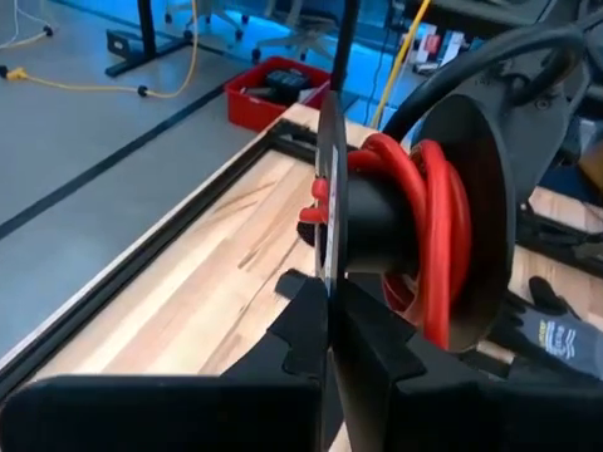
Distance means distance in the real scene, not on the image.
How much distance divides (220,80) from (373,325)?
2856mm

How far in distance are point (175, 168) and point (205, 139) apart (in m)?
0.30

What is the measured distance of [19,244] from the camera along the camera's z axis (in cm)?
151.7

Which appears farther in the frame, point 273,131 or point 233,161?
point 273,131

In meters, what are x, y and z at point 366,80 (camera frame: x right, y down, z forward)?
(0.449, -1.017, 2.879)

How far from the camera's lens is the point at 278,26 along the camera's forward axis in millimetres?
3401

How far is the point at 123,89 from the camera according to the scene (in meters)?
2.47

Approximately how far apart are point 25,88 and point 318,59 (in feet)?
6.16

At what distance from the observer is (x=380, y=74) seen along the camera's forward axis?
116.71 inches

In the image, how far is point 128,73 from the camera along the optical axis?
2.64 m

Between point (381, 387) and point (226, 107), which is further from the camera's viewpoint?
point (226, 107)

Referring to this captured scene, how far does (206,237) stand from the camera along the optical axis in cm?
56.7

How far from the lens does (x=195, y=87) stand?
2.60 m

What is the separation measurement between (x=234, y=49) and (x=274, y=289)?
2996 millimetres

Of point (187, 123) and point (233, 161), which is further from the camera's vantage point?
point (187, 123)

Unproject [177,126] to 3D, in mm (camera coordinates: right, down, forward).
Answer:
(-696, -560, 2249)

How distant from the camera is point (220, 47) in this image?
3.11 metres
